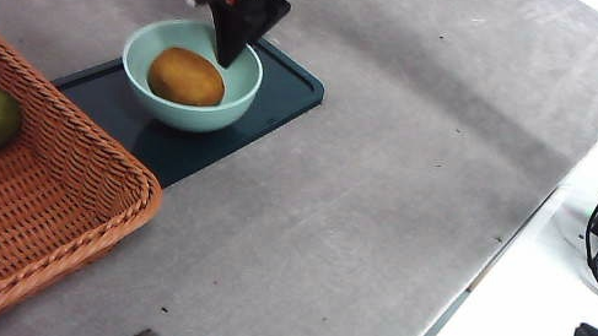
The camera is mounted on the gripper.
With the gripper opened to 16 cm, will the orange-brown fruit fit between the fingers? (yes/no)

Yes.

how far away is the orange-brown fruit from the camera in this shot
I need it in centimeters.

51.8 cm.

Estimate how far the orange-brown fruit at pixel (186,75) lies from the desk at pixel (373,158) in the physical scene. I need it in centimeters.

20.3 cm.

